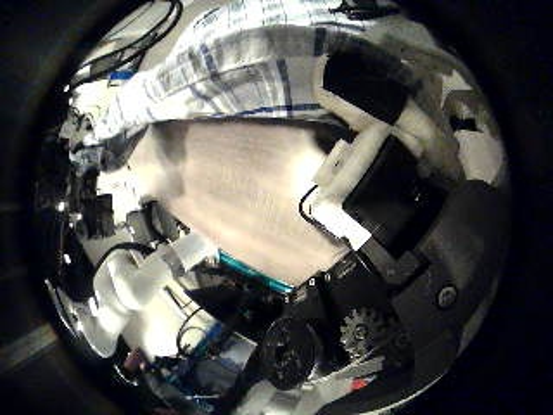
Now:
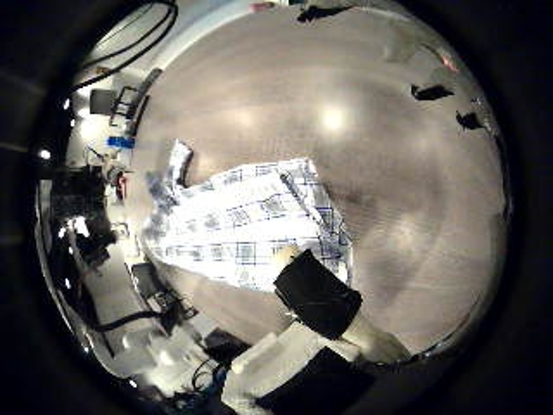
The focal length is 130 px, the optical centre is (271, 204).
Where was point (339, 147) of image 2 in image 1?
out of view
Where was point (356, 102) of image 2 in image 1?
out of view
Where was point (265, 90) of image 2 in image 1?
out of view
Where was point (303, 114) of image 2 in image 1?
out of view
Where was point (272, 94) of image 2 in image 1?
out of view
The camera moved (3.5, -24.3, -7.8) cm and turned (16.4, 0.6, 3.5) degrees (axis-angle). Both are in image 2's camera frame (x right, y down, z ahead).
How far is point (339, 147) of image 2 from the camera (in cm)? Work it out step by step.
Match in image 1: out of view, so can't triangulate
Depth: about 15.2 cm
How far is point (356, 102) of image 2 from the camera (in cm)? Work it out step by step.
Match in image 1: out of view, so can't triangulate
Depth: about 13.3 cm
